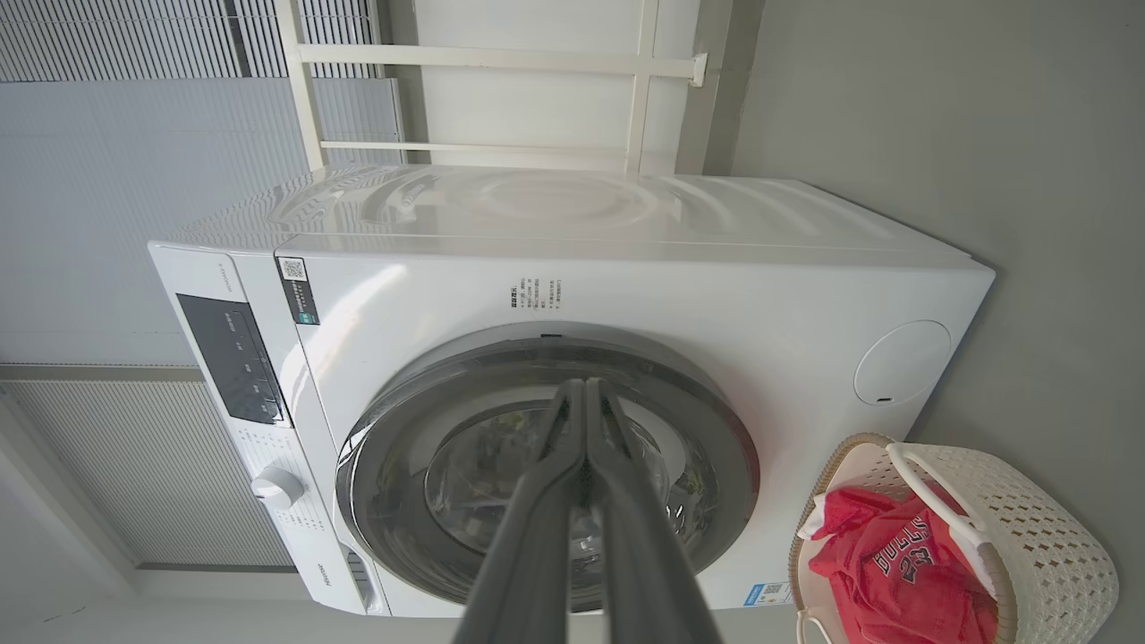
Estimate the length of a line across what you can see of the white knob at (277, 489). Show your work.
True size ≈ 5.0 cm
Endpoints: (261, 473), (292, 504)
Apparent size = √((292 - 261)² + (504 - 473)²) = 44 px
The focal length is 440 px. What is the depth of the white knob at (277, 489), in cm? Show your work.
Distance = focal length · true size / apparent size = 440 · 5.0 / 44 = 50.0 cm
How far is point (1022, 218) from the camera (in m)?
0.378
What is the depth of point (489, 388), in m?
0.382
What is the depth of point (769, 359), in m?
0.420
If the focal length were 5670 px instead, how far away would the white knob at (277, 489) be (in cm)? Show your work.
Distance = focal length · true size / apparent size = 5670 · 5.0 / 44 = 644.3 cm
